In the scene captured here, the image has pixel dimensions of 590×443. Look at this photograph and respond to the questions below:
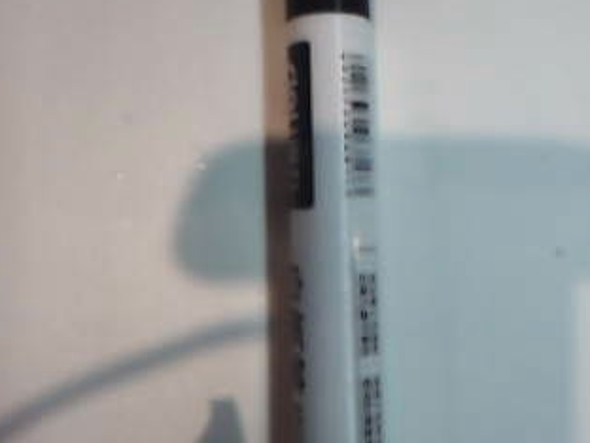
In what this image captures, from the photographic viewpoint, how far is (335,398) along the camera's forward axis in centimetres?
15.4

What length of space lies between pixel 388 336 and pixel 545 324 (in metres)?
0.03

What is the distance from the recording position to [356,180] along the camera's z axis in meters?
0.15

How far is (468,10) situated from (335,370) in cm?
7.1

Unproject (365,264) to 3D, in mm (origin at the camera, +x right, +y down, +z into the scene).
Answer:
(13, 8, 154)

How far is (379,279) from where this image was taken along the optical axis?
0.515 ft

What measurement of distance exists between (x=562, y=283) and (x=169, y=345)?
73 mm

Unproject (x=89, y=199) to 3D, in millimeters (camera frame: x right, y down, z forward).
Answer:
(-37, -4, 159)

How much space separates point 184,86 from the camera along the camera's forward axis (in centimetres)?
15.9

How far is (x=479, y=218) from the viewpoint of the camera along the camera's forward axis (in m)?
0.16

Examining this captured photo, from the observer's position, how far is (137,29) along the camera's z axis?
15.9 centimetres

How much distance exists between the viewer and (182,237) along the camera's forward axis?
0.521 ft

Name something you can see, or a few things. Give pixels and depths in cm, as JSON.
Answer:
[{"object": "black marker", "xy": [335, 192], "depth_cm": 15.2}]

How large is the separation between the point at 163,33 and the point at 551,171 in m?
0.08

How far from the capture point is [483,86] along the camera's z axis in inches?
6.25
